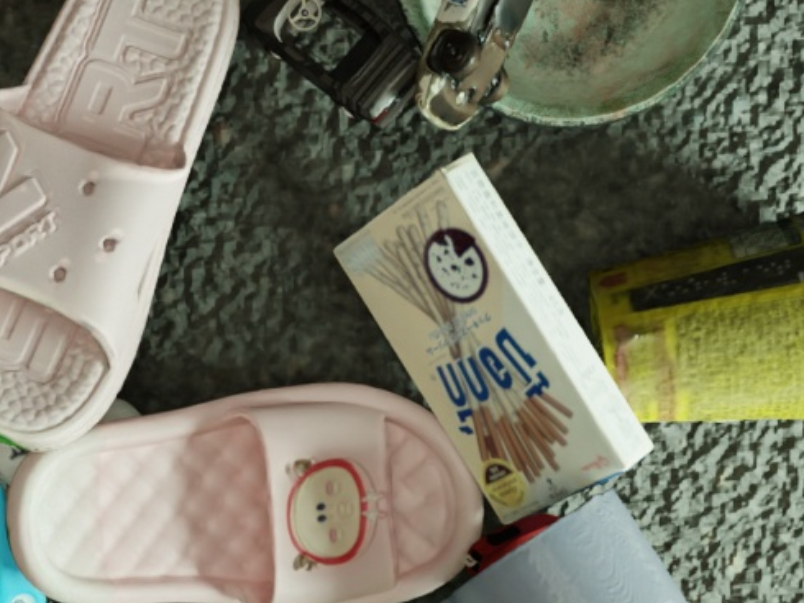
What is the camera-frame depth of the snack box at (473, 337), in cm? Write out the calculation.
Opposite edges: (398, 199), (578, 491)
Actual size parallel to the image plane ≈ 15.1 cm
Size in the image = √((578 - 398)² + (491 - 199)²) = 343 px
Focal length ≈ 1510 px
Distance = focal length × actual size / size in the image = 1510 × 15.1 / 343 = 66.5 cm
